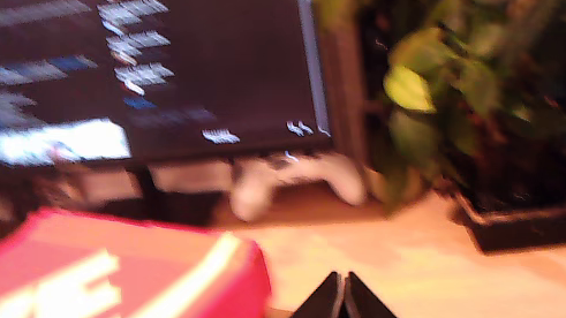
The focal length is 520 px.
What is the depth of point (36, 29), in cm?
50.1
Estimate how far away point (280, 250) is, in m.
0.559
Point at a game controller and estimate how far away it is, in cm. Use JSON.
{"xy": [294, 180], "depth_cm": 64.0}
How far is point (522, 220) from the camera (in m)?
0.470
